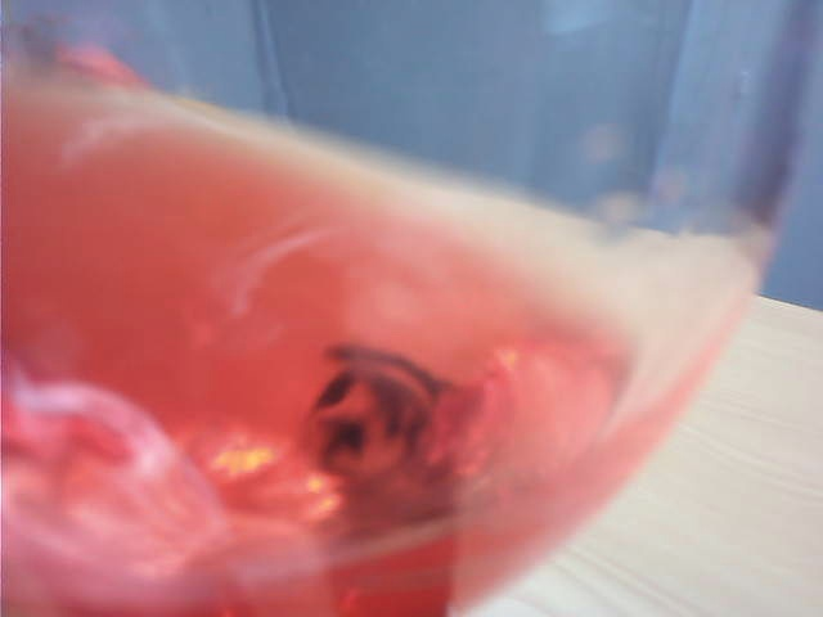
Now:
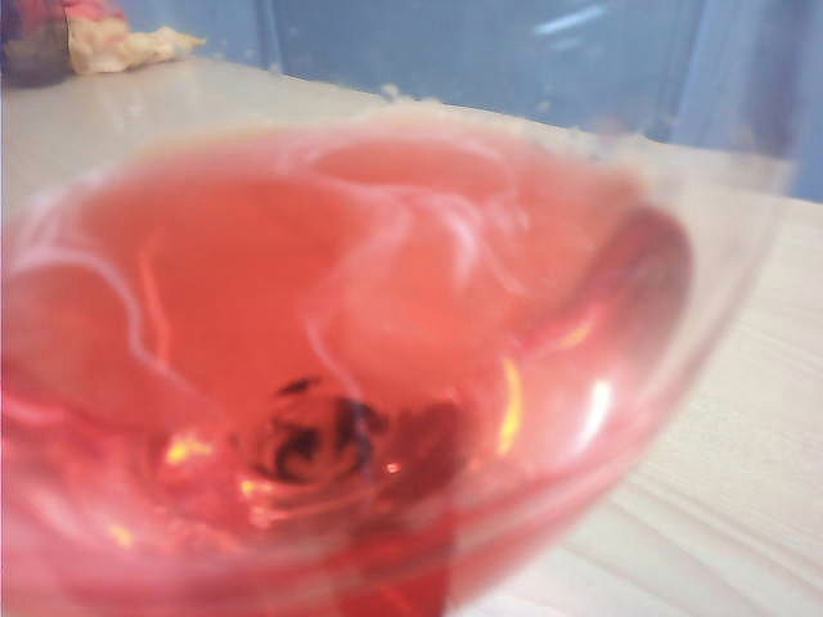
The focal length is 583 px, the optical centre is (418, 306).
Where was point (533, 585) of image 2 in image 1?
out of view
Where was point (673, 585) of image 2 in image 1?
out of view
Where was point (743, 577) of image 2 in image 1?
out of view
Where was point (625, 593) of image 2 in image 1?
out of view
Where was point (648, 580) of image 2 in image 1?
out of view
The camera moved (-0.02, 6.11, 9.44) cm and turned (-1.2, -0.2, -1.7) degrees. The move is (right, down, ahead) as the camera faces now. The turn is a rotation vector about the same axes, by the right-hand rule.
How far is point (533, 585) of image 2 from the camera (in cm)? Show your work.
Same point in image 1: out of view, so can't triangulate
Estimated depth ≈ 17.0 cm
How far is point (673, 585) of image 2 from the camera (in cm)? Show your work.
Same point in image 1: out of view, so can't triangulate
Estimated depth ≈ 17.0 cm
